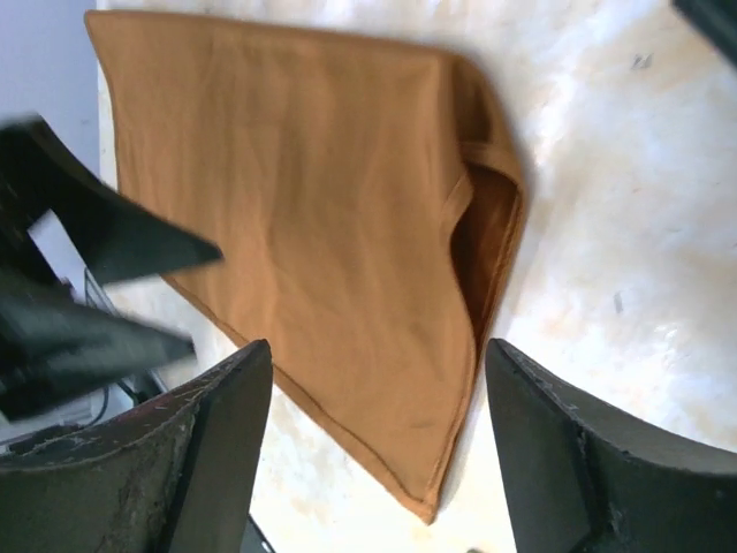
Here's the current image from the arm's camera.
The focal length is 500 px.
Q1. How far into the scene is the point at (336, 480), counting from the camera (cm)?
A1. 34.4 centimetres

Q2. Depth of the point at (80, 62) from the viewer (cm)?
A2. 57.9 centimetres

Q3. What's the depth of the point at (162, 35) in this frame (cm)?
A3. 41.6 centimetres

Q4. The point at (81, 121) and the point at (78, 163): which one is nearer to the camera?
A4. the point at (78, 163)

